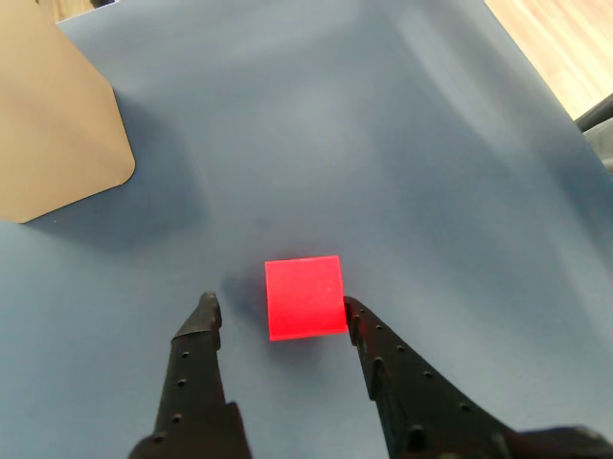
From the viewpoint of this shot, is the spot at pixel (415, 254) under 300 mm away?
yes
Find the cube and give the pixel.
(304, 298)
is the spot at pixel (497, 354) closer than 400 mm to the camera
yes
